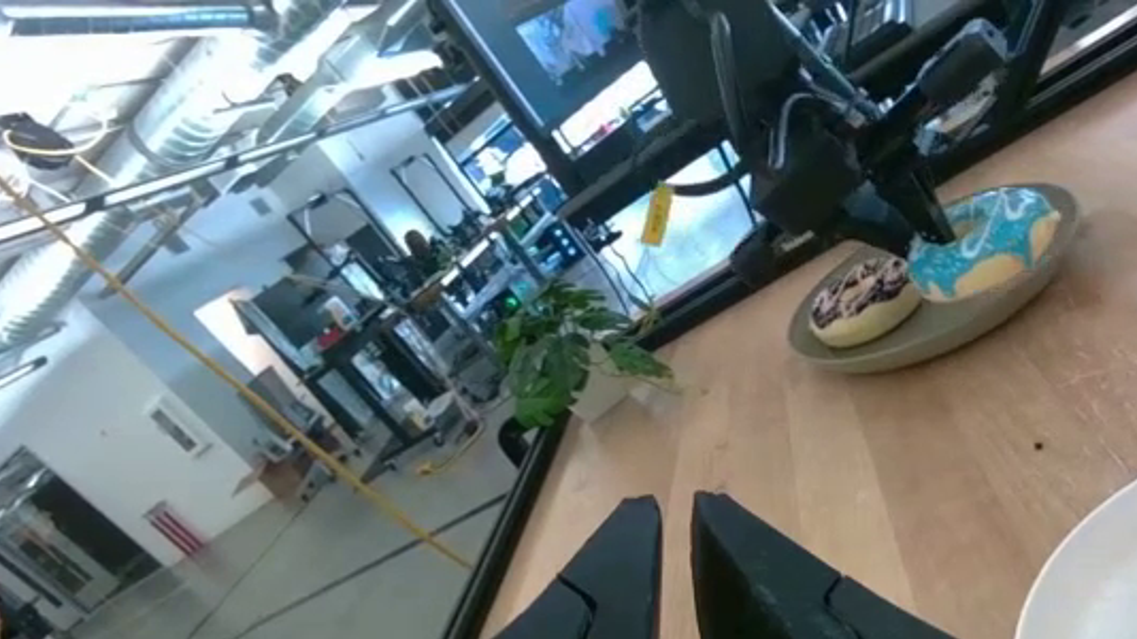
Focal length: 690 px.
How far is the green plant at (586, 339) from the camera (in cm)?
65.3
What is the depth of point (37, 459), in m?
4.045
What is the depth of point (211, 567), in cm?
406.9
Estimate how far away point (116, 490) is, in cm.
419.5
